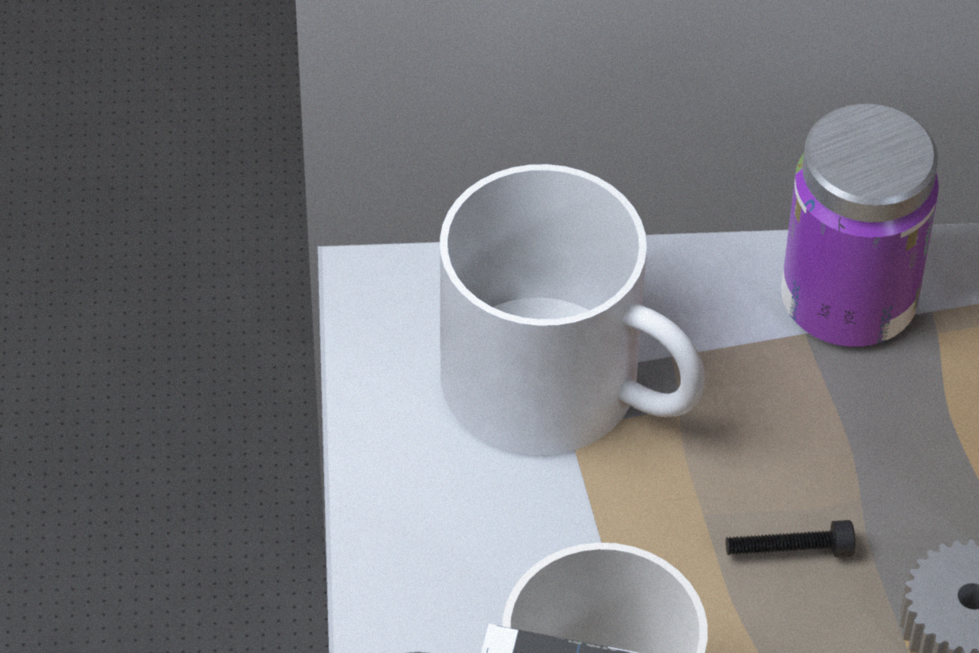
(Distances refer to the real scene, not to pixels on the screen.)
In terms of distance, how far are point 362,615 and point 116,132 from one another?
108.5 cm

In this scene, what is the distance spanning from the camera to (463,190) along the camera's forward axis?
74.85 inches

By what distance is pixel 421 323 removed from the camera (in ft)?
4.782

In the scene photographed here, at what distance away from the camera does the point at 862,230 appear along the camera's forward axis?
1.383 m

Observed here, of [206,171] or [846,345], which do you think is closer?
[846,345]

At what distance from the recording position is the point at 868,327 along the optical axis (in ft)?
4.701

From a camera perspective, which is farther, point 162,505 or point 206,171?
point 206,171

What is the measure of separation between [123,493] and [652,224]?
465 mm

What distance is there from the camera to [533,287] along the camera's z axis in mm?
1454

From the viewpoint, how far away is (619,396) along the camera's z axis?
4.610 ft

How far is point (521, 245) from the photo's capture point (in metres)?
1.430

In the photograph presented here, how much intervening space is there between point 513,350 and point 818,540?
0.491 feet

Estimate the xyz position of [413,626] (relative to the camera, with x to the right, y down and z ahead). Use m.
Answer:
(-0.031, 0.123, 1.363)

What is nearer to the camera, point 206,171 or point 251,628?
point 251,628

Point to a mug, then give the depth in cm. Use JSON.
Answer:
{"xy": [546, 272], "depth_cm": 144.6}

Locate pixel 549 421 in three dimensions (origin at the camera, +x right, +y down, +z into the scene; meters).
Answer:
(0.025, 0.040, 1.395)

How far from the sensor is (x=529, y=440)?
55.32 inches

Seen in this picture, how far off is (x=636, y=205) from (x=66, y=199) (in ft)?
1.916
